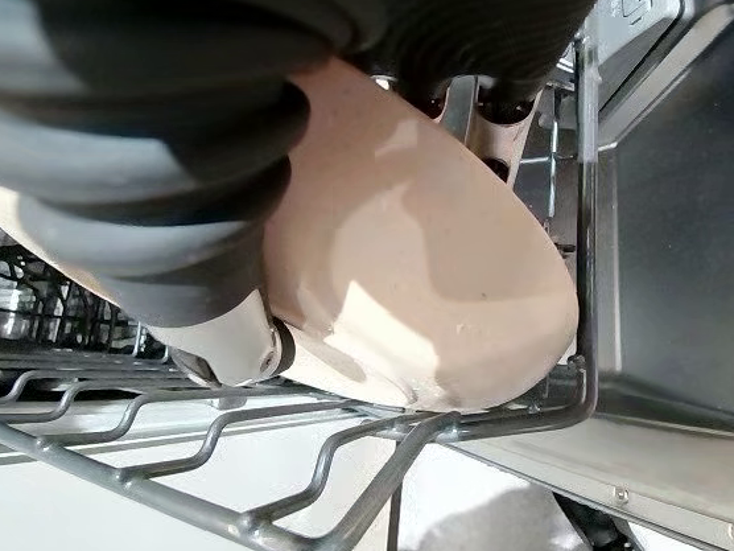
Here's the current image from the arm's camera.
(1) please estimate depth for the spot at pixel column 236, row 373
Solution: 9.4 centimeters
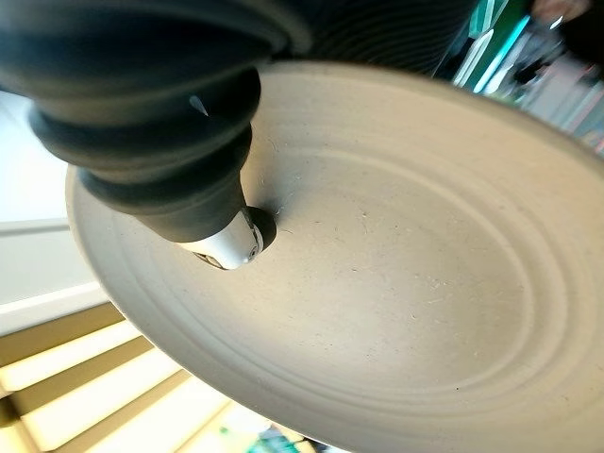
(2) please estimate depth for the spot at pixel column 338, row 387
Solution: 19.2 centimeters
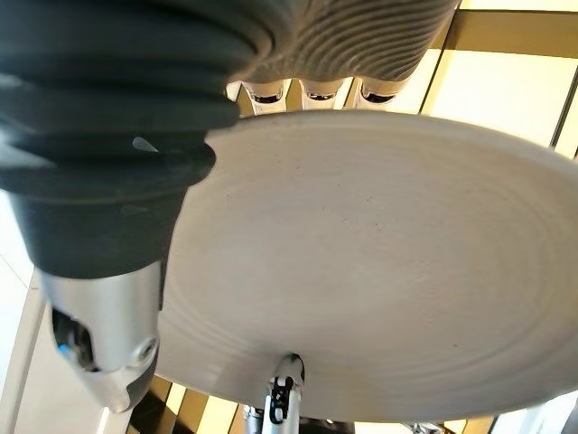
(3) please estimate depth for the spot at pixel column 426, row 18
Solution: 7.0 centimeters
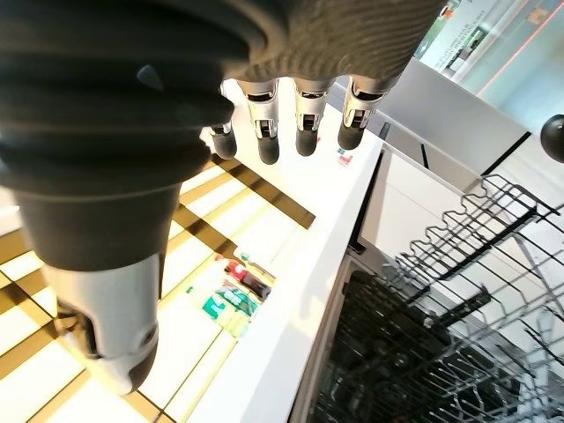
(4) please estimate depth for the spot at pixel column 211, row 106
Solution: 6.3 centimeters
